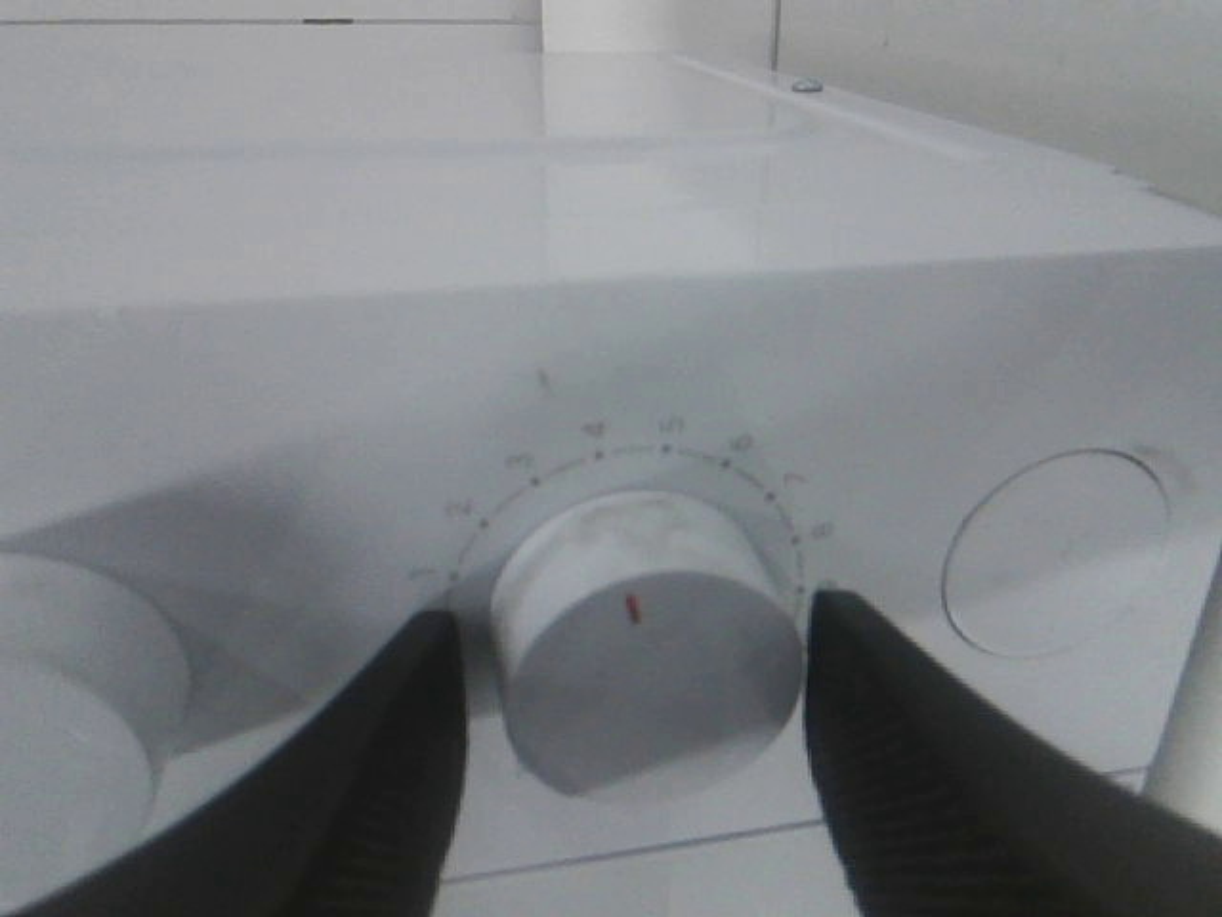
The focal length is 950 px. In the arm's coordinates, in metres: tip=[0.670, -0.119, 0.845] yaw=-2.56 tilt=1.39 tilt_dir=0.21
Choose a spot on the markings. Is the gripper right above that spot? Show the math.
Markings: pixel (669, 447)
Going straight down, the gripper lands at: (613, 673)
Gap right in the picture ~ 0.003 m
Gap up in the picture ~ 0.029 m
Picture right, in the arm's axes = (cos(yaw), sin(yaw)) = (cos(-2.56), sin(-2.56)) = (-0.836, -0.549)
Picture up, in the arm's axes = (-sin(yaw), cos(yaw)) = (0.549, -0.836)
Move = gap right * picture right + gap up * picture up = 0.003 * (-0.836, -0.549) + 0.029 * (0.549, -0.836) = (0.013, -0.026) m
Target = tip + move = (0.670, -0.119) + (0.013, -0.026) = (0.683, -0.145) m
Distance to move = sqrt(0.013**2 + (-0.026)**2) = 0.029 m
Lined up (within 0.02 m)? 0.029 >= 0.02, so no
